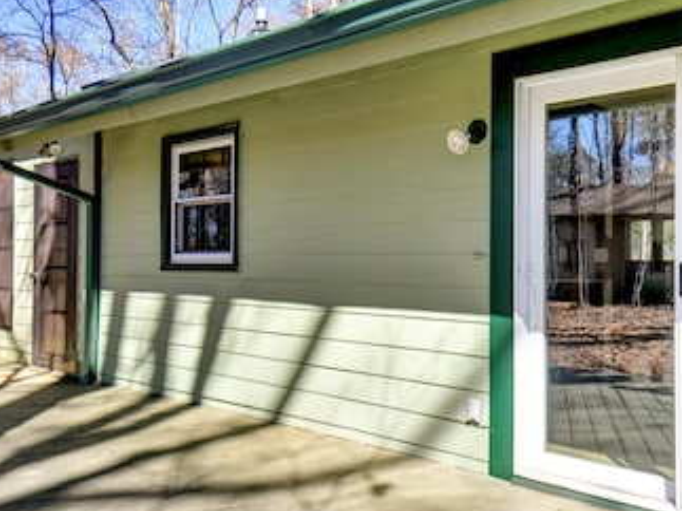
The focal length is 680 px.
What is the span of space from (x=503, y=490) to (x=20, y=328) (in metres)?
5.26

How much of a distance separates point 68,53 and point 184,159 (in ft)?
30.0

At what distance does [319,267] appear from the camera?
159 inches

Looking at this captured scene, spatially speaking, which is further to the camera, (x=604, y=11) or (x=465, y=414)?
(x=465, y=414)

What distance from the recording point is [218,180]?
4854 millimetres

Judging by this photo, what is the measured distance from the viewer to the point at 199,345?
16.0 feet

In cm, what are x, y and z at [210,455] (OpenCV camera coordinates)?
(-67, 104, 366)

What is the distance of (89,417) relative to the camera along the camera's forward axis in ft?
14.9

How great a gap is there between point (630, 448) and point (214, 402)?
2785mm

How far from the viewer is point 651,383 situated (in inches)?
126

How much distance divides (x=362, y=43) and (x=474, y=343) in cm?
151

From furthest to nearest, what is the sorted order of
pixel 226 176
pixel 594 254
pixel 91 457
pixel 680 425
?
pixel 226 176
pixel 91 457
pixel 594 254
pixel 680 425

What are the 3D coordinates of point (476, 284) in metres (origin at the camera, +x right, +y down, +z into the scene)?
(0.66, 0.14, 3.22)

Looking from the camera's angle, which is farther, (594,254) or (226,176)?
(226,176)

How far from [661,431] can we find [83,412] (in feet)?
11.7

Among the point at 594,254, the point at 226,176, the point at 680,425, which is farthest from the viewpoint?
the point at 226,176

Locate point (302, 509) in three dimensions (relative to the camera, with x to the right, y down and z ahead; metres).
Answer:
(-0.14, 1.04, 2.83)

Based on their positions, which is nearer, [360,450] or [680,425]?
[680,425]

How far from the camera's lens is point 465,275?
326 centimetres

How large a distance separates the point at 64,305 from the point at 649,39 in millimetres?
5190

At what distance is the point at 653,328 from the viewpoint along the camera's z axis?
2.98 meters

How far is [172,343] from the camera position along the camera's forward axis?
5089mm

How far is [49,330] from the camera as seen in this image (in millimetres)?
6262
